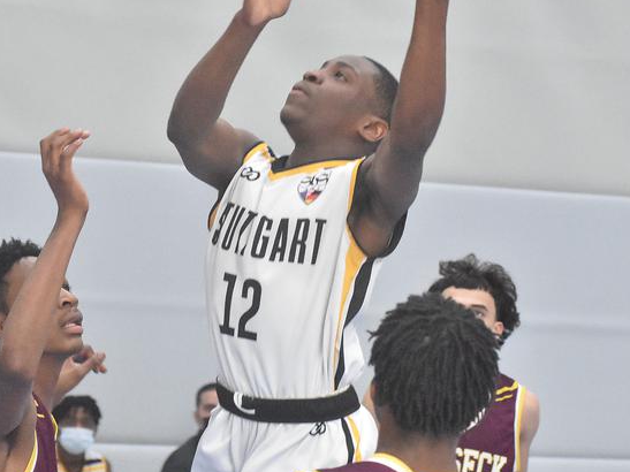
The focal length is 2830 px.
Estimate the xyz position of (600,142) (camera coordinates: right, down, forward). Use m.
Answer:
(1.31, -0.43, 12.94)

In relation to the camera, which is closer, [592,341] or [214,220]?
[214,220]

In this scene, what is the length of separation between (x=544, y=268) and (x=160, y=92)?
2.03 meters

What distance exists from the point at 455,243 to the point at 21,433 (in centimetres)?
754

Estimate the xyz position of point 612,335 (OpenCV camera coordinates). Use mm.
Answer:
(1352, 454, 12873)

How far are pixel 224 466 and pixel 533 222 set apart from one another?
6878 millimetres

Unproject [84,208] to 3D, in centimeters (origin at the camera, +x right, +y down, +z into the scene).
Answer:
(-42, -5, 515)

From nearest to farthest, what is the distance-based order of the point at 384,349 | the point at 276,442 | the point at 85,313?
the point at 384,349 < the point at 276,442 < the point at 85,313

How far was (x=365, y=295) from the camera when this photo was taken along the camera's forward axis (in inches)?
243

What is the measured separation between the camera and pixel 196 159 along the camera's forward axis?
667cm

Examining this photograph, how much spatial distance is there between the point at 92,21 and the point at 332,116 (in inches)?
222

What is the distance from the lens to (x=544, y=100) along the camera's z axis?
1286cm

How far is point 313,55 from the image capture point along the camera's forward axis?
40.5 ft

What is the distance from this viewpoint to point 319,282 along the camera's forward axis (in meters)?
6.07

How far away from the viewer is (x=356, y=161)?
6.19m

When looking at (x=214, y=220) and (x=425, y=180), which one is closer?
(x=214, y=220)

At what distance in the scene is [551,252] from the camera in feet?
42.1

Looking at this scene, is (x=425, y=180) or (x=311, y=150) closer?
(x=311, y=150)

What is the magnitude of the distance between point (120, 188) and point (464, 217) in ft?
5.45

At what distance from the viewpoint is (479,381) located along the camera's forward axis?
4327mm

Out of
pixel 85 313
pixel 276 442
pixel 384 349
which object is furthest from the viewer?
pixel 85 313

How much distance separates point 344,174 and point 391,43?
21.1 ft

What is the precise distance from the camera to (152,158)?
12.0m
